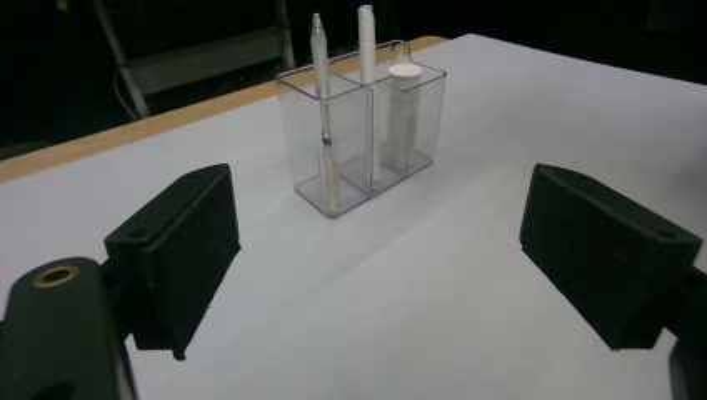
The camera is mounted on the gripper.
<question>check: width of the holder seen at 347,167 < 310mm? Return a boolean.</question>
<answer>true</answer>
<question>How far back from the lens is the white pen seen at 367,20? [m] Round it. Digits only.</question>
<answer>0.28</answer>
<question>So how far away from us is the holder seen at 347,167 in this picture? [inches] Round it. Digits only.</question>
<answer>11</answer>
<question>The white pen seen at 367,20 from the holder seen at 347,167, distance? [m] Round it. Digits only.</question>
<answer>0.12</answer>
